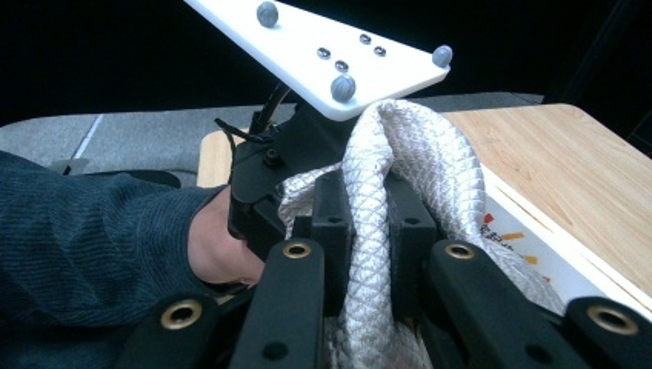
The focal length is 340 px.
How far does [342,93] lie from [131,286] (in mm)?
194

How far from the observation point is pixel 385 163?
0.309ft

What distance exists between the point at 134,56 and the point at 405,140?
1155 mm

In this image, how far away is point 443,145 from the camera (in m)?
0.10

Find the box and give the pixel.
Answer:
[538, 246]

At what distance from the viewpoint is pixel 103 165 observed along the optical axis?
118.7 centimetres

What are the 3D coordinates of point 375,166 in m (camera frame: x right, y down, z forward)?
(0.014, -0.005, 0.093)

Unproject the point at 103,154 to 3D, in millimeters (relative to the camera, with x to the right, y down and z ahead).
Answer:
(-816, -108, 1223)

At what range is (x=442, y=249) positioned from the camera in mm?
71

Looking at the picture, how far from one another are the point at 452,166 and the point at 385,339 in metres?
0.05

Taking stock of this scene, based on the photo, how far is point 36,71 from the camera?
3.288ft

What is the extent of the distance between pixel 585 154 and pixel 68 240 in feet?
1.91

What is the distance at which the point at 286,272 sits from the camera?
6.4 centimetres

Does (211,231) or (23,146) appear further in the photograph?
(23,146)

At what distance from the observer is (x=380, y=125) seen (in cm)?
9.9

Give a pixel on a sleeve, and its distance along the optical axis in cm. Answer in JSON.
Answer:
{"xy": [76, 254], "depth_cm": 20.6}

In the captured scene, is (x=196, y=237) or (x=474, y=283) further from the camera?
(x=196, y=237)

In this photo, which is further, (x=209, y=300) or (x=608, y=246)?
(x=608, y=246)

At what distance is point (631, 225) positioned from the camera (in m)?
0.37
